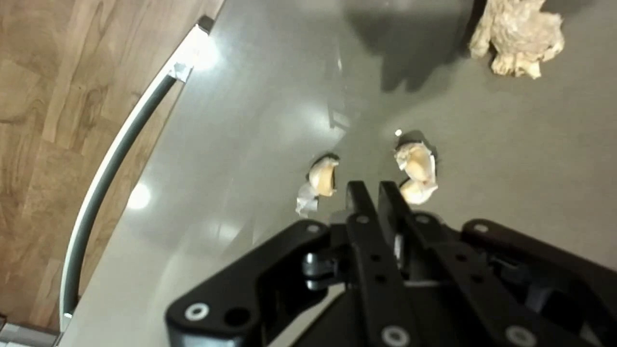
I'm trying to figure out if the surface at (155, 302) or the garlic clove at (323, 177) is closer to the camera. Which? the garlic clove at (323, 177)
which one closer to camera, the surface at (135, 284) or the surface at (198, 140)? the surface at (198, 140)
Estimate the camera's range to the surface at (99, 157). 54 inches
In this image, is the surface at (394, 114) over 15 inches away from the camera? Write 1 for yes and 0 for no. 0
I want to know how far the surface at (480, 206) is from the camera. 12 inches
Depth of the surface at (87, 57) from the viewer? 45 inches
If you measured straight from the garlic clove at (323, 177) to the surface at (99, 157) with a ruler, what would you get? 55 inches
